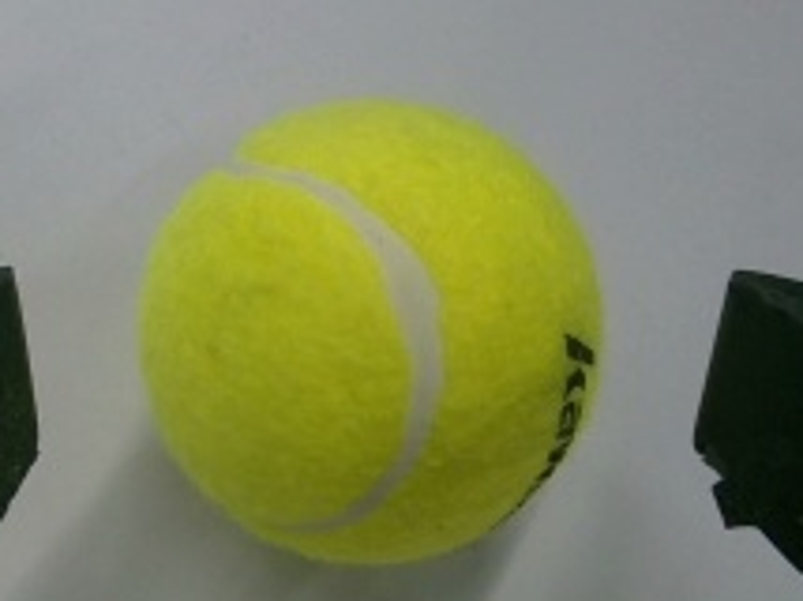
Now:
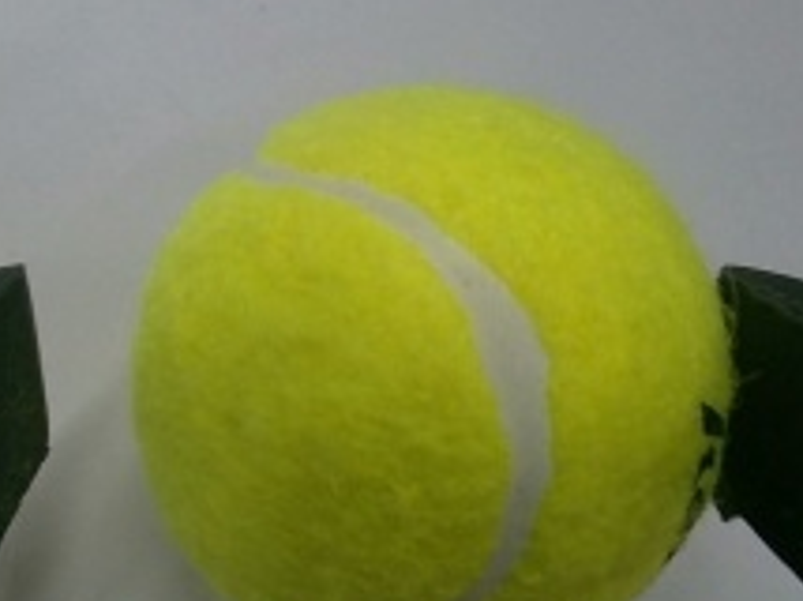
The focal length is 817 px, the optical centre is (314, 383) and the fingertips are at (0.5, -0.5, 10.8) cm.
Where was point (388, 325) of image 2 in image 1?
[322, 273]
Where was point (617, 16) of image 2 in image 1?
[561, 39]
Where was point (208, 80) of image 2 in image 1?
[198, 103]
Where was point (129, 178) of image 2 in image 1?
[130, 186]
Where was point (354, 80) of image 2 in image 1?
[324, 102]
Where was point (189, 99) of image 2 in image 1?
[181, 119]
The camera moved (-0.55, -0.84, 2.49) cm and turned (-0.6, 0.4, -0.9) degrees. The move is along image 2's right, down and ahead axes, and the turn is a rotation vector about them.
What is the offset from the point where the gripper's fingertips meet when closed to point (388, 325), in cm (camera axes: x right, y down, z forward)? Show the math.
In image 1: (322, 273)
Lens distortion: small
Corrected for the turn = (322, 273) rotated by (0.6, -0.4, 0.9) degrees = (318, 264)
Parallax in x = 318 - 388 = -70 px
Pixels from centre = 318 - 314 = 4 px
Depth = (focal length × move right - pixels from centre × move ahead) / parallax = (817 × (-0.55) - 4 × 2.49) / (-70) = (-449.35 - 9.96) / (-70) = -459.31 / (-70) = 6.6 cm
Right of the camera = (x - centre x) × depth / focal length = (388 - 314) × 6.6 / 817 = 0.6 cm
Down from the camera = (y - centre y) × depth / focal length = (325 - 383) × 6.6 / 817 = -0.5 cm
Offset = (right, down, depth) - fingertips = (0.6, -0.5, 6.6) - (0.5, -0.5, 10.8) = (0.1, 0.0, -4.2) cm
Is that point where the fingertips would close? maybe
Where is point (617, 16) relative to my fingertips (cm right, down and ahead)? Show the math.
In image 1: (561, 39)
Lens distortion: small
Corrected for the turn = (561, 39) rotated by (0.6, -0.4, 0.9) degrees = (561, 34)
Parallax in x = 561 - 617 = -56 px
Pixels from centre = 561 - 314 = 247 px
Depth = (focal length × move right - pixels from centre × move ahead) / parallax = (817 × (-0.55) - 247 × 2.49) / (-56) = (-449.35 - 615.03) / (-56) = -1064.38 / (-56) = 19.0 cm
Right of the camera = (x - centre x) × depth / focal length = (617 - 314) × 19.0 / 817 = 7.0 cm
Down from the camera = (y - centre y) × depth / focal length = (16 - 383) × 19.0 / 817 = -8.5 cm
Offset = (right, down, depth) - fingertips = (7.0, -8.5, 19.0) - (0.5, -0.5, 10.8) = (6.5, -8.0, 8.2) cm
Is that point where the fingertips would close? no
